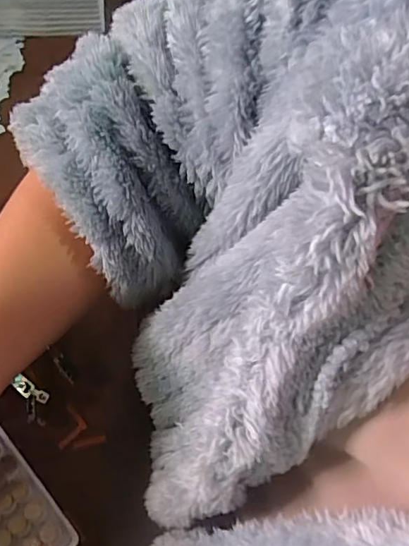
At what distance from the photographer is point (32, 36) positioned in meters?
0.557

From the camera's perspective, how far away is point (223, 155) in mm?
250

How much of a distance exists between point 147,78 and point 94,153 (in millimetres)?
44

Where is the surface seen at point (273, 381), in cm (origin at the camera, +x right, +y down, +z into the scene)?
(2.2, 3.8, 17.8)

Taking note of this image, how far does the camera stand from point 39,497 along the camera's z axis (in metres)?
0.290

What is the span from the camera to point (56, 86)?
26.9 cm

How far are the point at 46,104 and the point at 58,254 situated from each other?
79mm

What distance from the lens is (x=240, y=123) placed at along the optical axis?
0.783 ft

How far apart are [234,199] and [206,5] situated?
9.1 cm

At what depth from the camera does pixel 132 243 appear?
270mm

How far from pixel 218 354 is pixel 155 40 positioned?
0.511 ft

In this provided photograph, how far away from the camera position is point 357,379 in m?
0.180

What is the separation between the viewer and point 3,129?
480mm

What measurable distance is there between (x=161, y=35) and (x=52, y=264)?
0.126 meters

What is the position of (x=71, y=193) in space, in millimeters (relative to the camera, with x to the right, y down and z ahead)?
(-70, -40, 262)

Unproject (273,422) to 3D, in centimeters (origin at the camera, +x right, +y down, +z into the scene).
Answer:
(2.3, 5.4, 18.5)

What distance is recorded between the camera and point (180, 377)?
0.911ft
